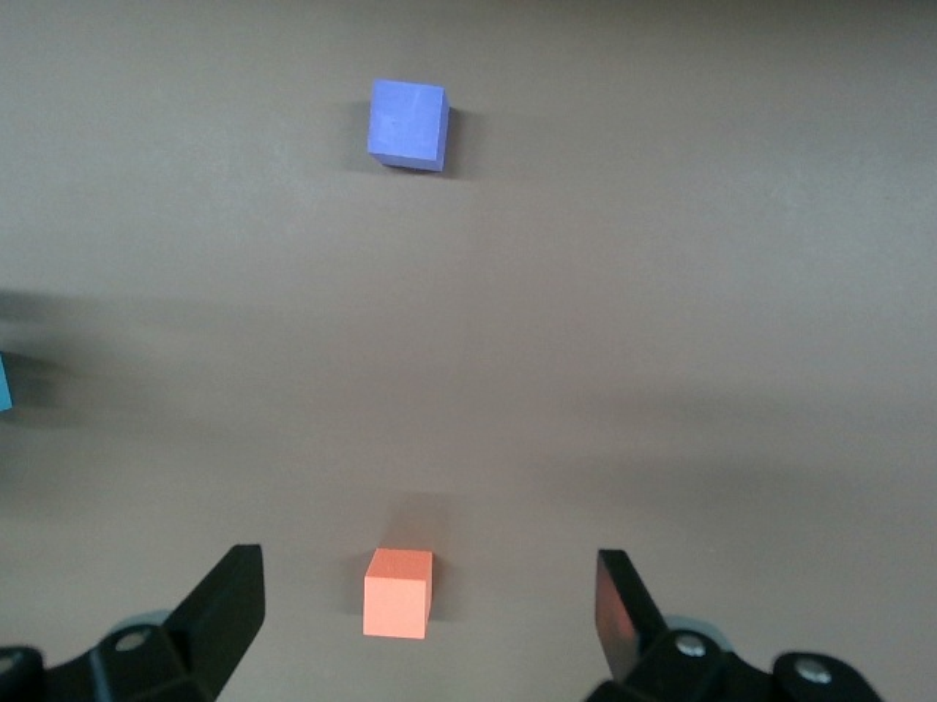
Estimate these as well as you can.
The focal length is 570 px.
Q1. From the camera's viewpoint, should the blue block @ column 0, row 385 be moved left or right to close the sideways gap to the orange block @ column 396, row 593?
A) left
B) right
A1. B)

Q2. Which way should a wrist camera swing, right or left, to re-center its view from the blue block @ column 0, row 385 to the orange block @ column 396, row 593?
A) right
B) left
A2. A)

